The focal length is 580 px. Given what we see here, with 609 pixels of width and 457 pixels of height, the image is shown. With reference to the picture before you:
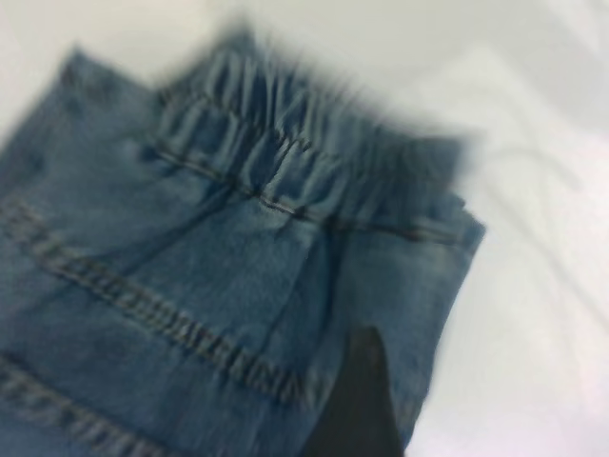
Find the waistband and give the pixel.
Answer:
[304, 166]

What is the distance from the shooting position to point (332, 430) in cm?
8.7

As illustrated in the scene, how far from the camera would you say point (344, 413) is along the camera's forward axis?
92 mm
